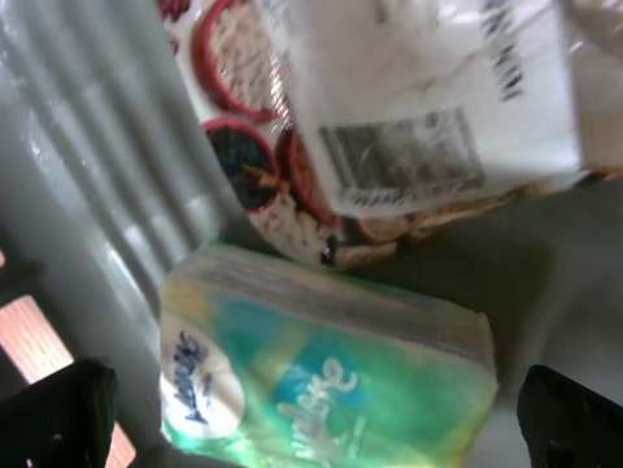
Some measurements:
lens-to-spot at 91,382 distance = 9 cm
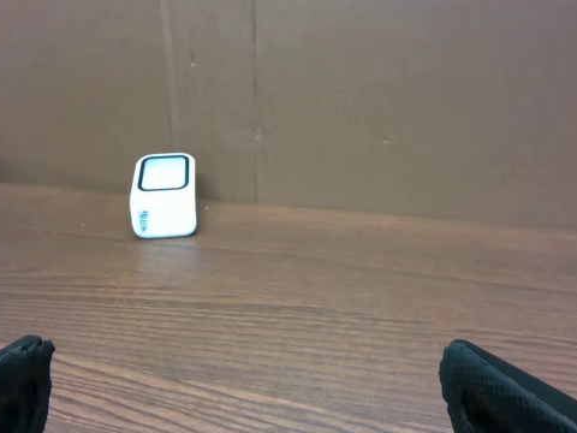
lens-to-spot at 311,93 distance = 57 cm
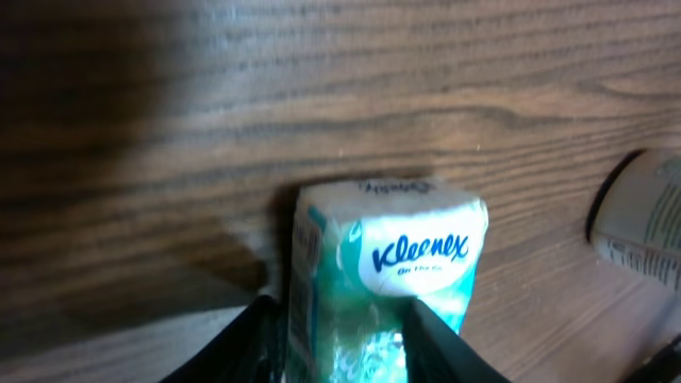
lens-to-spot at 477,126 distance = 12 cm
